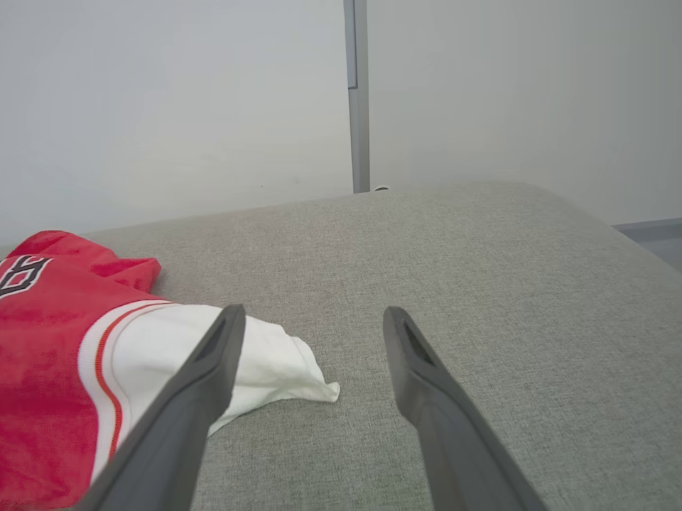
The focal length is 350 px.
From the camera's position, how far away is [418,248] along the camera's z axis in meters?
0.307

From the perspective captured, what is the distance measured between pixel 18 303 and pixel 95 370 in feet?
0.245

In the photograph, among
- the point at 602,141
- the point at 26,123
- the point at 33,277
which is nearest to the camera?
the point at 33,277

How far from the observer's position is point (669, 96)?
721 millimetres

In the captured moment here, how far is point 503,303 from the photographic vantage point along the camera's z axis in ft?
0.821

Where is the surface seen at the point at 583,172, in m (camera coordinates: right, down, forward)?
(0.516, -0.177, 0.783)

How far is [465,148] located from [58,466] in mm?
723

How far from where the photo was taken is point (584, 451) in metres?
0.172

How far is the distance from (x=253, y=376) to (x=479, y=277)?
18.4 centimetres

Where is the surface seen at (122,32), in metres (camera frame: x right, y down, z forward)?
(-0.309, -0.318, 0.461)

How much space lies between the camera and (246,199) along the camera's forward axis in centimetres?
63.3

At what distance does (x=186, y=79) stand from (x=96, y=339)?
477 mm

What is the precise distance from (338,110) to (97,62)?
1.215ft

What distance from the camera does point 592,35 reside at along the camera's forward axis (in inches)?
24.55

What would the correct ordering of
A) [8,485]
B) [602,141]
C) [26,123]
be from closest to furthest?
[8,485]
[26,123]
[602,141]

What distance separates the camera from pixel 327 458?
0.569 feet

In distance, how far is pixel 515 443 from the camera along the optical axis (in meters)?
0.176

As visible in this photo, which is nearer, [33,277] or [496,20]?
[33,277]

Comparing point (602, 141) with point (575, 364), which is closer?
point (575, 364)

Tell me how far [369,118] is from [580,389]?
535 millimetres

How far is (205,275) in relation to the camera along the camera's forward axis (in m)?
0.285

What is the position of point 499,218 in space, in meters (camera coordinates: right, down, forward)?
(0.151, -0.036, 0.351)

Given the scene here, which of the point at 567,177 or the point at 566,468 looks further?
the point at 567,177
